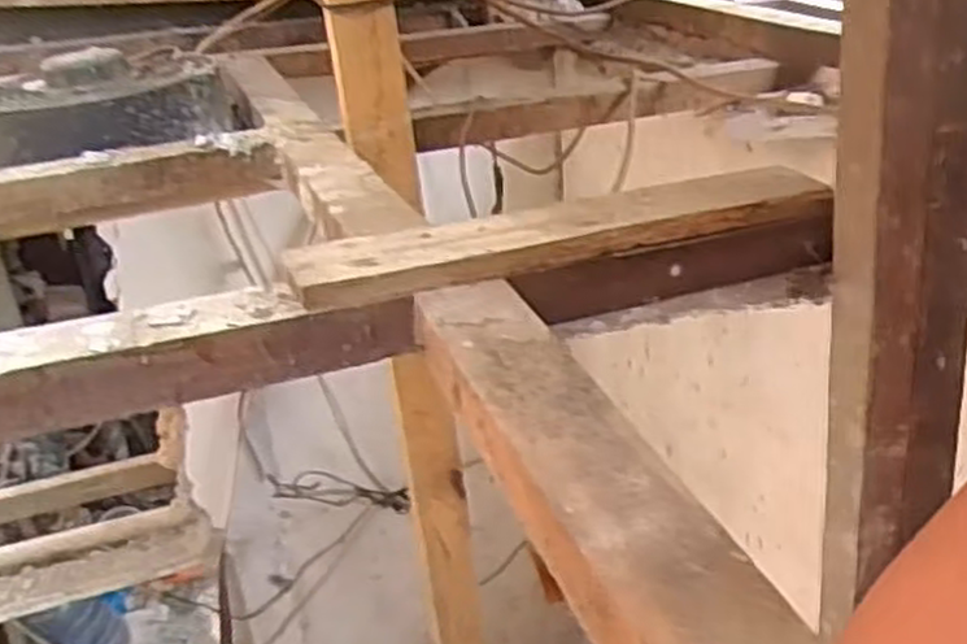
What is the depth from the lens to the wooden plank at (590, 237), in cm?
65.2
